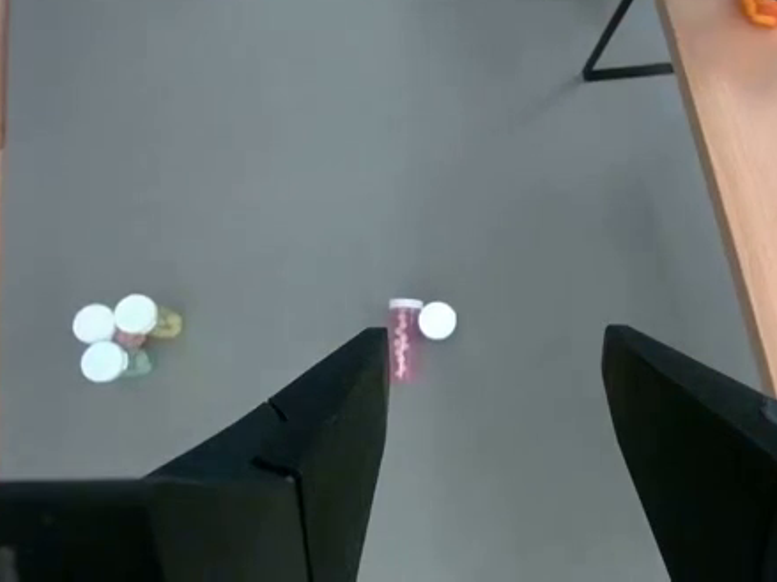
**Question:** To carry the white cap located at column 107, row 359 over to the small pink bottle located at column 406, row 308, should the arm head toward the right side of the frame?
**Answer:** Yes.

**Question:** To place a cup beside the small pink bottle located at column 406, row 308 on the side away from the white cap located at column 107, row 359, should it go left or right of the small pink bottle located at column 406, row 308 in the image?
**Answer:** Right.

